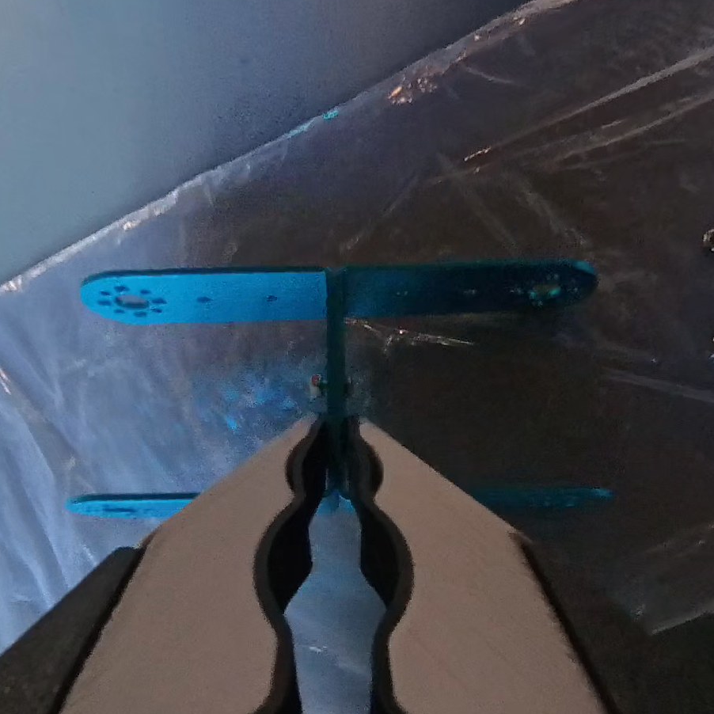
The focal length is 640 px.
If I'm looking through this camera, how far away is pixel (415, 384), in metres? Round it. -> ~0.18 metres
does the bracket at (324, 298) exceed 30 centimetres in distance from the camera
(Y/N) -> N
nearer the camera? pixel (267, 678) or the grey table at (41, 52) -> pixel (267, 678)
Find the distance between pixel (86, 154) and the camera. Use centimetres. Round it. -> ~23 centimetres
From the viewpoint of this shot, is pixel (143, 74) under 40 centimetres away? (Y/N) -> Y
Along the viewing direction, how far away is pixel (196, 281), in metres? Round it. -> ~0.16 metres
